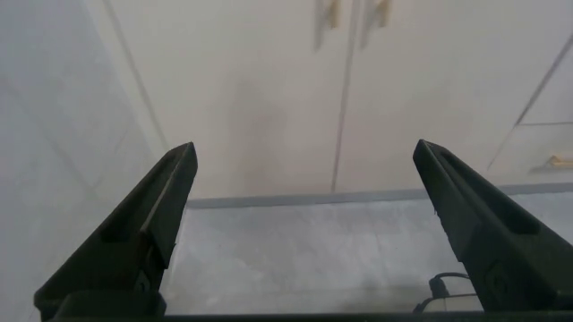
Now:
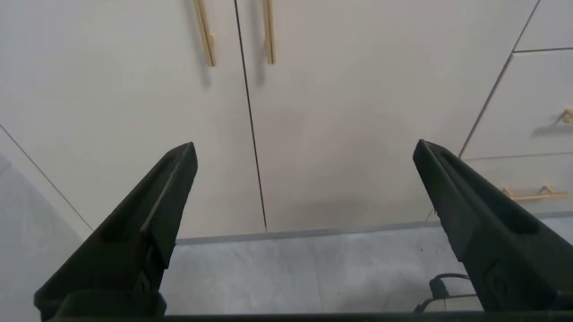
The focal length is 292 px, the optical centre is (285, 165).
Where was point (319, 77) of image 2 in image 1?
[408, 48]
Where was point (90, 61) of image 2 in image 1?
[232, 28]
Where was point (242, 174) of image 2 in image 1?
[325, 135]
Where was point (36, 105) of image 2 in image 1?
[174, 66]
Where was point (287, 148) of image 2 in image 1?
[369, 111]
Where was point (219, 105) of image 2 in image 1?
[323, 71]
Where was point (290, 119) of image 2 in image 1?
[377, 85]
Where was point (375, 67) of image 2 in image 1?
[454, 41]
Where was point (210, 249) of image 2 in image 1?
[274, 212]
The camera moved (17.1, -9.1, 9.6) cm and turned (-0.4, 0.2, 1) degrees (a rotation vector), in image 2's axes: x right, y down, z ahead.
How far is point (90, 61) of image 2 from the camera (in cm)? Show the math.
Same point in image 1: (232, 28)
Lens distortion: small
Corrected for the turn = (232, 28) rotated by (0.4, -0.2, -1) degrees = (228, 26)
Shift in x = 228 − 90 = 138 px
Pixels from centre = 228 − 285 = -57 px
Depth = (focal length × move right − pixels from centre × move ahead) / shift = (292 × 17.1 − (-57) × 9.6) / 138 = (4993.2 − (-547.2)) / 138 = 5540.4 / 138 = 40.1 cm
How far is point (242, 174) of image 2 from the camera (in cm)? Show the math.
Same point in image 1: (325, 135)
Lens distortion: small
Corrected for the turn = (325, 135) rotated by (0.4, -0.2, -1) degrees = (323, 132)
Shift in x = 323 − 242 = 81 px
Pixels from centre = 323 − 285 = 38 px
Depth = (focal length × move right − pixels from centre × move ahead) / shift = (292 × 17.1 − 38 × 9.6) / 81 = (4993.2 − 364.8) / 81 = 4628.4 / 81 = 57.1 cm
